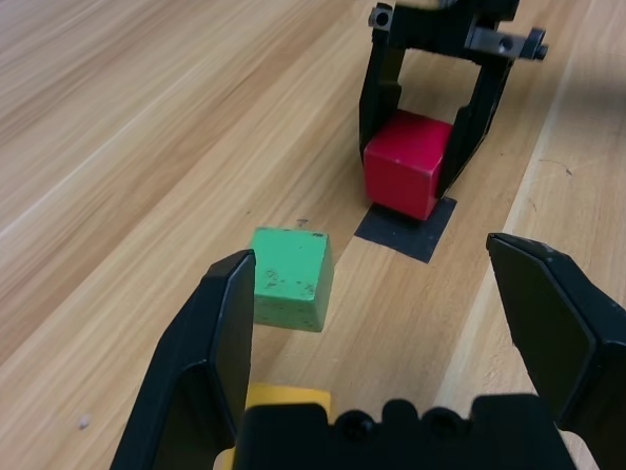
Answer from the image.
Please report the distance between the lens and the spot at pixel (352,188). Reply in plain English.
The z-distance from the camera to the spot at pixel (352,188) is 11.2 inches.

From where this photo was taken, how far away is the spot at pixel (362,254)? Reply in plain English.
The z-distance from the camera to the spot at pixel (362,254) is 10.0 inches.

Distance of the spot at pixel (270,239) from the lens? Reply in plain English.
Measured from the camera, the spot at pixel (270,239) is 8.8 inches away.

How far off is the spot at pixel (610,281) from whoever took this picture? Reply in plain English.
The image puts the spot at pixel (610,281) at a depth of 8.9 inches.

